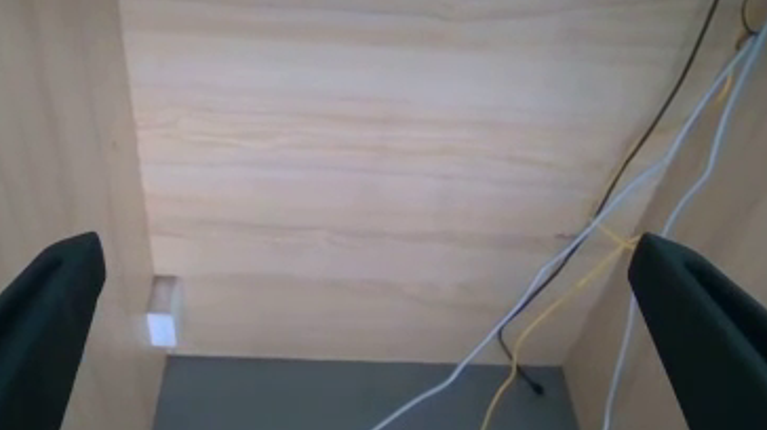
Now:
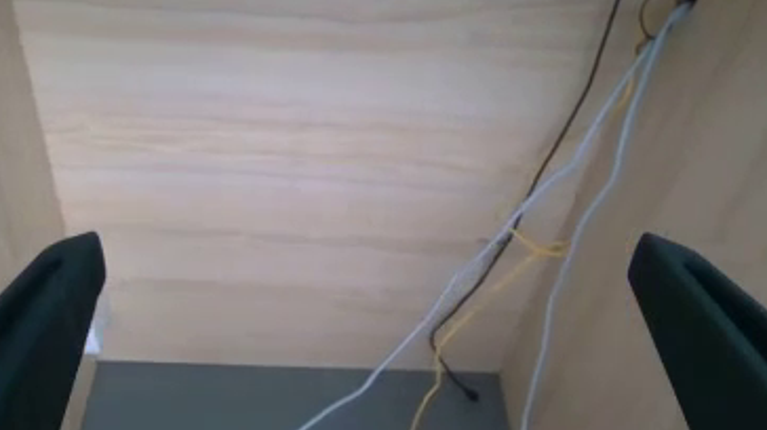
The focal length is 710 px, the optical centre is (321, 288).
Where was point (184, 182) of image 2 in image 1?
[271, 178]
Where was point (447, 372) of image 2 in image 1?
[518, 366]
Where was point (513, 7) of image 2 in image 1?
[612, 3]
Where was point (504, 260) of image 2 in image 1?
[583, 255]
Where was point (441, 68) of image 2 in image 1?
[535, 64]
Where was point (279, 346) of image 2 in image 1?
[348, 341]
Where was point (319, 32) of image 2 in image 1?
[418, 29]
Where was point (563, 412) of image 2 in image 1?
[643, 404]
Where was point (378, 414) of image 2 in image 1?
[447, 407]
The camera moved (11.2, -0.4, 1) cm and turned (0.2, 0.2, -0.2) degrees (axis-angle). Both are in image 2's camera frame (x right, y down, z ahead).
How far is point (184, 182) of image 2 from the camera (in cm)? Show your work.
Same point in image 1: (271, 178)
Lens distortion: small
Corrected for the turn = (271, 178) rotated by (-0.2, -0.2, 0.2) degrees = (269, 180)
Parallax in x = 269 - 184 = 85 px
Pixels from centre = 269 - 321 = -52 px
Depth = (focal length * move right - pixels from centre * move ahead) / parallax = (710 * 11.2 - (-52) * 1) / 85 = (7952 - (-52)) / 85 = 8004 / 85 = 94.2 cm
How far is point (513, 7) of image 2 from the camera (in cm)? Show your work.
Same point in image 1: (612, 3)
Lens distortion: small
Corrected for the turn = (612, 3) rotated by (-0.2, -0.2, 0.2) degrees = (610, 7)
Parallax in x = 610 - 513 = 97 px
Pixels from centre = 610 - 321 = 289 px
Depth = (focal length * move right - pixels from centre * move ahead) / parallax = (710 * 11.2 - 289 * 1) / 97 = (7952 - 289) / 97 = 7663 / 97 = 79.0 cm
